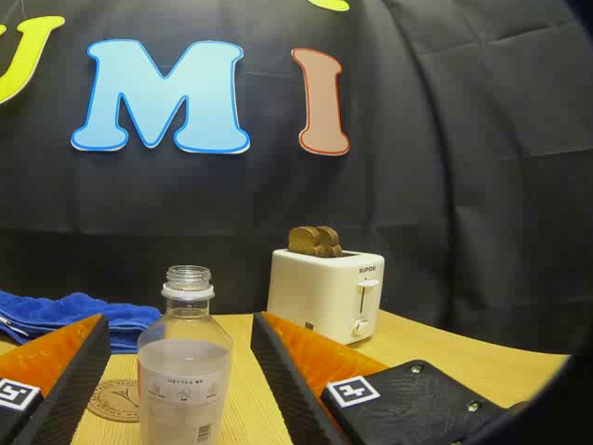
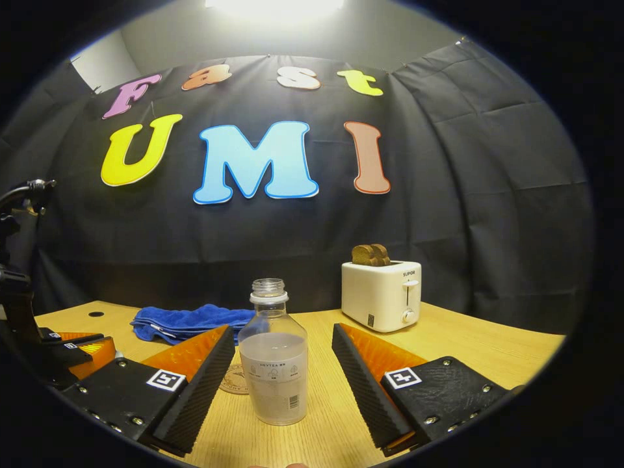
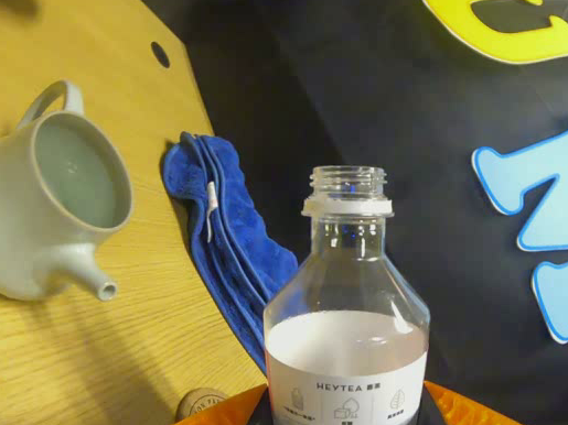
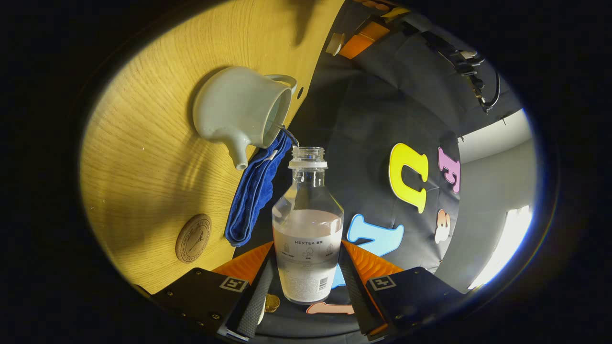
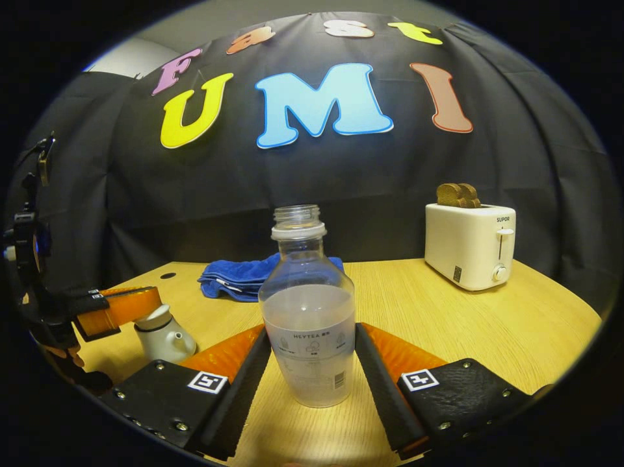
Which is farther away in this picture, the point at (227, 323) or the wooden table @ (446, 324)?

the point at (227, 323)

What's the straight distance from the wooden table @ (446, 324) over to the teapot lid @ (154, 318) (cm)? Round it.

about 34 cm

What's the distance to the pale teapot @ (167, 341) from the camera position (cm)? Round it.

about 15 cm

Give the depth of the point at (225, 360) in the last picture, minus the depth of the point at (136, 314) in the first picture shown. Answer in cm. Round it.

-29 cm

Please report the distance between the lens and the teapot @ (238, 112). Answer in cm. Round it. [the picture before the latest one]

about 5 cm

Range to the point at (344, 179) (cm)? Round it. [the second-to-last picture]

about 50 cm

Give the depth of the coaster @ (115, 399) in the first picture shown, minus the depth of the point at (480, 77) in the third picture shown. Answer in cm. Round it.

-24 cm

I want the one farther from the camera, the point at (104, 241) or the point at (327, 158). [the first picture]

the point at (327, 158)

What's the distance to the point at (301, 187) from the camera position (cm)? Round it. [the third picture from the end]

about 48 cm

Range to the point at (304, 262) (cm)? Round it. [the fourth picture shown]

about 9 cm

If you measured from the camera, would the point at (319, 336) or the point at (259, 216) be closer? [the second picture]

the point at (319, 336)

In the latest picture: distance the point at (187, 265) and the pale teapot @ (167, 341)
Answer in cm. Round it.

about 54 cm

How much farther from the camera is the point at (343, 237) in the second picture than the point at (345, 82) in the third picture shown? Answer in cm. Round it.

8 cm

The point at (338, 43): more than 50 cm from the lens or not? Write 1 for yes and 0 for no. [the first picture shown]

1

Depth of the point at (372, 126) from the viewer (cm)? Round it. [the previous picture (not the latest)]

about 53 cm

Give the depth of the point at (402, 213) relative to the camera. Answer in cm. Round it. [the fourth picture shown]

about 53 cm

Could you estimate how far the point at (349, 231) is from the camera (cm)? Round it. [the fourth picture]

about 45 cm

